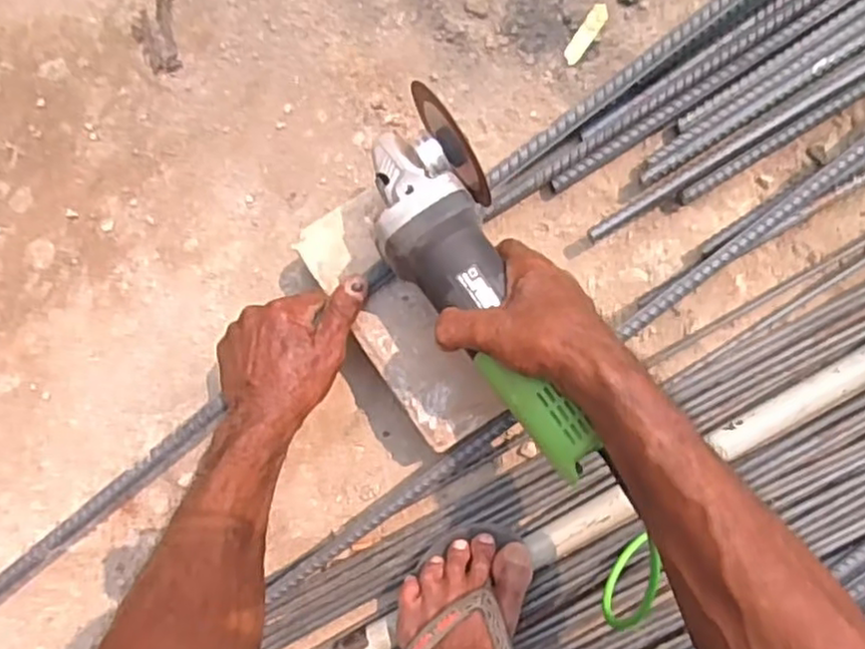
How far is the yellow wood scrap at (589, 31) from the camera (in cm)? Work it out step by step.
Opposite edges: (606, 5), (567, 65)
Physical size ≈ 6.4 cm
Apparent size = √((606 − 567)² + (65 − 5)²) = 72 px
Focal length ≈ 700 px
Distance = focal length × physical size / apparent size = 700 × 6.4 / 72 = 62.2 cm
